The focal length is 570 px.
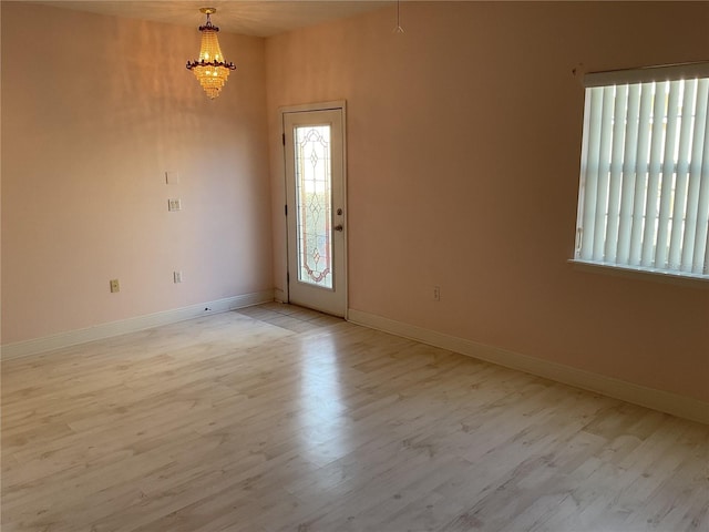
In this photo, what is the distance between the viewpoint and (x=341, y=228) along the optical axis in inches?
213

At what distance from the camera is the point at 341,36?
5055 millimetres

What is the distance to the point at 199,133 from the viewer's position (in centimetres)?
548

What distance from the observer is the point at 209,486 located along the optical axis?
9.07ft

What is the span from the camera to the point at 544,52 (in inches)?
147

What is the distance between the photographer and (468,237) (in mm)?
4391

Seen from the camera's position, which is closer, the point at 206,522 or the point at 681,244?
the point at 206,522

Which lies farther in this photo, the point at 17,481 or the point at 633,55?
the point at 633,55

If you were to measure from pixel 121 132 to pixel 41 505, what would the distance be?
331 centimetres

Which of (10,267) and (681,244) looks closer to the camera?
(681,244)

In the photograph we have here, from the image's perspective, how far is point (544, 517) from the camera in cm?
250

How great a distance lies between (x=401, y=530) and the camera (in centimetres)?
242

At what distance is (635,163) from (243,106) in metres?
3.81

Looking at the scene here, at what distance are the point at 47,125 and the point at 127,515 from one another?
3316 millimetres

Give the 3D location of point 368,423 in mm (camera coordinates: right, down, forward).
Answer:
(83, 941, 3371)

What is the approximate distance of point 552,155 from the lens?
149 inches

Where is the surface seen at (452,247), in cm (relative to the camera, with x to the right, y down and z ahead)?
(78, -15, 451)

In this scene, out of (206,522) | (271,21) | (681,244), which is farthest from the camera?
(271,21)

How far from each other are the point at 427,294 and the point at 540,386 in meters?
1.24

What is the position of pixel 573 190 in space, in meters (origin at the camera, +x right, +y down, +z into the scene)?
(1.44, -0.50, 3.72)

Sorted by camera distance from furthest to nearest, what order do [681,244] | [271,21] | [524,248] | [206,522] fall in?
[271,21] > [524,248] > [681,244] > [206,522]

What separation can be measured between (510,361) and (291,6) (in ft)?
10.7

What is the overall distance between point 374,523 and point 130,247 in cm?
363
